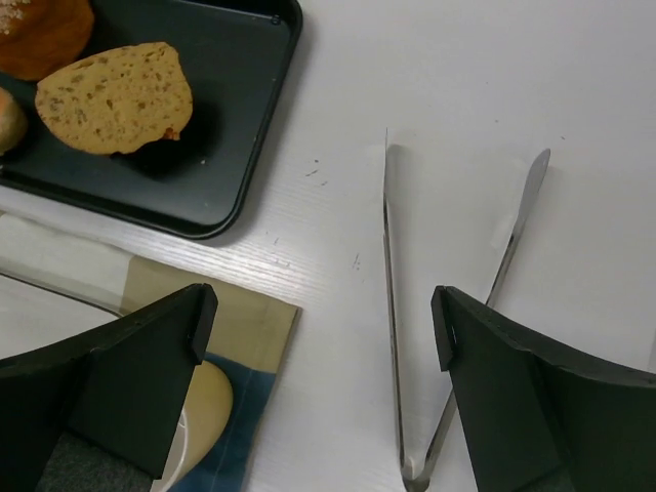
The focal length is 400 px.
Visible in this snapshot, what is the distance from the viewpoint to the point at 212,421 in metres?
0.259

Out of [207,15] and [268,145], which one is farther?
[207,15]

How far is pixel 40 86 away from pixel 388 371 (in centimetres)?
34.3

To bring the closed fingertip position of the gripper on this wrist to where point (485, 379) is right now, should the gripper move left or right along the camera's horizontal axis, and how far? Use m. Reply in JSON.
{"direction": "right", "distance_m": 0.044}

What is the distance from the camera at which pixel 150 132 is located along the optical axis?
325 mm

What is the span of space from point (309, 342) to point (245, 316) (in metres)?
0.056

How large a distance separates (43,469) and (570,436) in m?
0.092

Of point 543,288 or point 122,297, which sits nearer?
point 543,288

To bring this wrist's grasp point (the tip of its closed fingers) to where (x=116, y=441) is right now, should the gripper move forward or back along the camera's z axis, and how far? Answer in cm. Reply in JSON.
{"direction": "back", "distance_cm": 5.8}

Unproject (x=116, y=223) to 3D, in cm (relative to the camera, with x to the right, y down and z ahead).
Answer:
(-20.0, -1.7, 36.2)

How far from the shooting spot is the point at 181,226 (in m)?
0.352

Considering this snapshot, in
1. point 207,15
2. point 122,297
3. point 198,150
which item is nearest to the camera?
point 122,297

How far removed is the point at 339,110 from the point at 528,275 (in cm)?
21.1

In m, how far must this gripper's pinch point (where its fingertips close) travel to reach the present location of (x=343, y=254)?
0.187

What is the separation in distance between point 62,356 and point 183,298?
0.049 meters

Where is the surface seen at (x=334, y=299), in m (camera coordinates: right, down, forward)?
(-0.002, 0.046, 0.330)

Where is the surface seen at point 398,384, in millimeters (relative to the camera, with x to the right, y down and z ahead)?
(48, 111, 313)

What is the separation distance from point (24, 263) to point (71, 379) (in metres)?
0.358

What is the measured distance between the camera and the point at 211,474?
311 millimetres

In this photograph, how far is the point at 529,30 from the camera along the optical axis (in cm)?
35.0

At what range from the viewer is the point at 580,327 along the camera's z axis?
307 millimetres

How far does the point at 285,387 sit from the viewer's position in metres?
0.322

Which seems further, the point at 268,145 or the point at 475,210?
the point at 268,145

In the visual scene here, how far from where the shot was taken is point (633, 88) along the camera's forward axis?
0.332 m

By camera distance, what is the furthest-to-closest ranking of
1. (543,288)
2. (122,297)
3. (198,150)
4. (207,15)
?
1. (207,15)
2. (198,150)
3. (122,297)
4. (543,288)

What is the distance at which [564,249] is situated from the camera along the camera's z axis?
0.317m

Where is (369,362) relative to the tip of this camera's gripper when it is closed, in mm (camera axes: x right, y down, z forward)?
(32, 76, 170)
